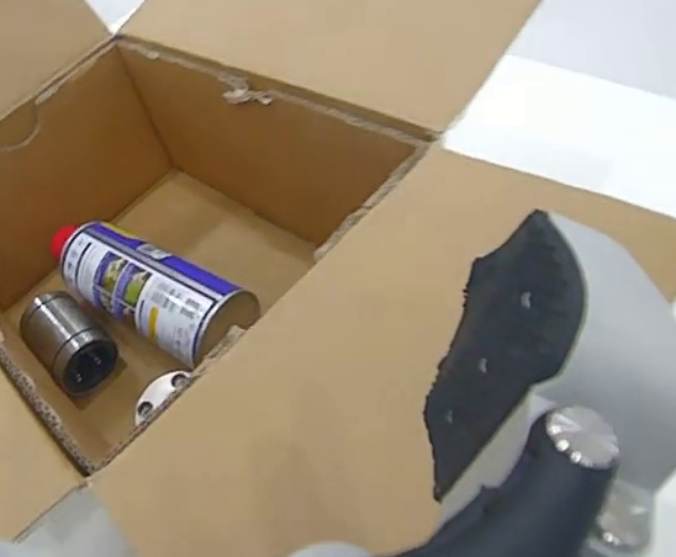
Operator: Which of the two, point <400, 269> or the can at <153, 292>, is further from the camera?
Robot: can at <153, 292>
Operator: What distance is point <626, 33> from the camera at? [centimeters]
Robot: 170.1
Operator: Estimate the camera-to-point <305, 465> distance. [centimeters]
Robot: 22.3
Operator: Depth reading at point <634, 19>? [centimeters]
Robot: 173.2
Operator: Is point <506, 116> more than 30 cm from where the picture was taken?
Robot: Yes.
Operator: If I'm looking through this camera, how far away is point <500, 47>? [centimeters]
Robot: 32.8
